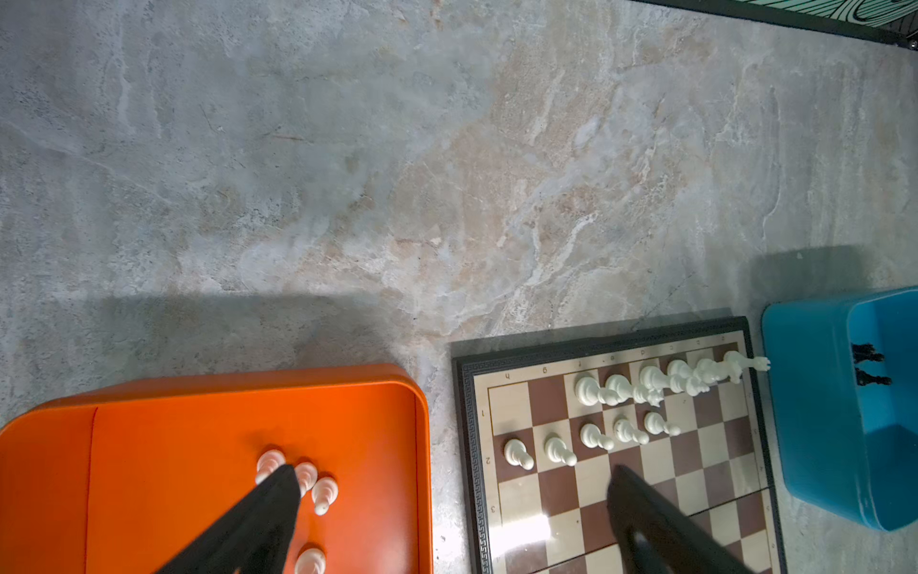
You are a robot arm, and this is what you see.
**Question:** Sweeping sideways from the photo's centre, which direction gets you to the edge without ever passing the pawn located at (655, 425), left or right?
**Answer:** left

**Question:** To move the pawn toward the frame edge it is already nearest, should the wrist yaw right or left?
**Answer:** left

